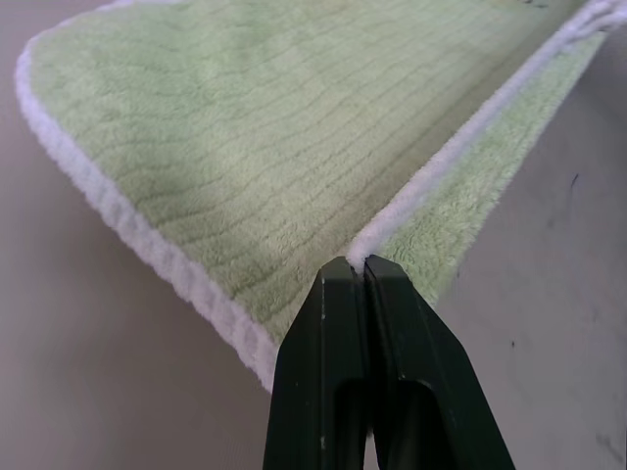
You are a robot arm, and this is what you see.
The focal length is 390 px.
Compute the norm of the vector from the surface at column 262, row 329 to the surface at column 108, row 107. Answer in mm. Just the number.
Answer:
87
What is the depth value of the surface at column 108, row 107? Answer in mm. Just the number.
Answer:
121
please estimate depth for the surface at column 283, row 270
Answer in mm. Just the number.
Answer:
109
Determine whether the surface at column 111, row 205 is positioned at a distance of less than 60 mm from the camera.
Answer:
nope
